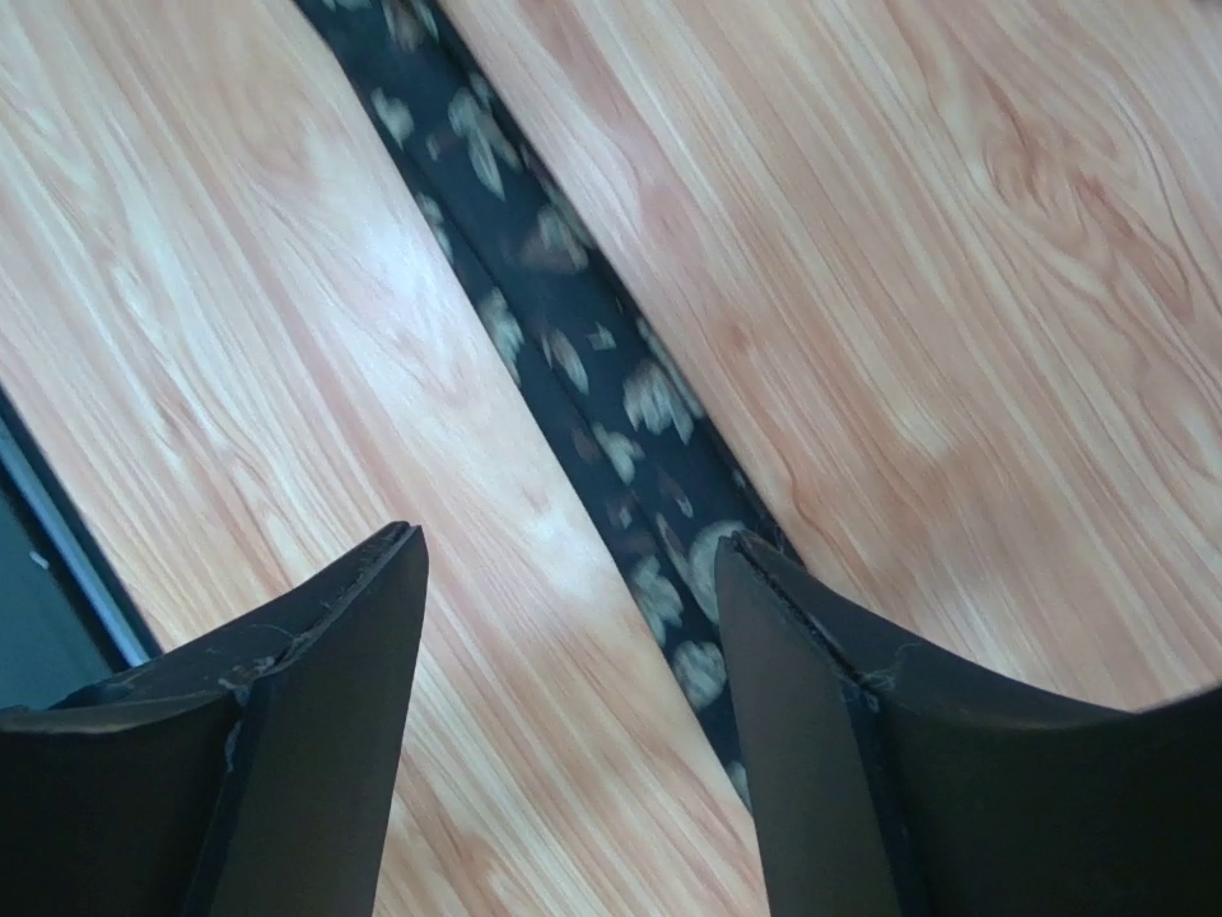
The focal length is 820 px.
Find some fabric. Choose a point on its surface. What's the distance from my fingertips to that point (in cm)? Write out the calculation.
Where the fingertips would meet: at (568, 550), depth ≈ 14.9 cm
Fabric: at (647, 460), depth ≈ 28.5 cm
Ahead = object depth - fingertip depth = 28.5 - 14.9 = 13.6 cm
Right of the fingertips ≈ 2.7 cm
Down from the fingertips ≈ -1.6 cm
Distance = √(ahead² + right² + down²) = √(13.6² + 2.7² + (-1.6)²) = 14.0 cm
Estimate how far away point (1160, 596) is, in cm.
25.6
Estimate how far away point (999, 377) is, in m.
0.26
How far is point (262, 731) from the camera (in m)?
0.07
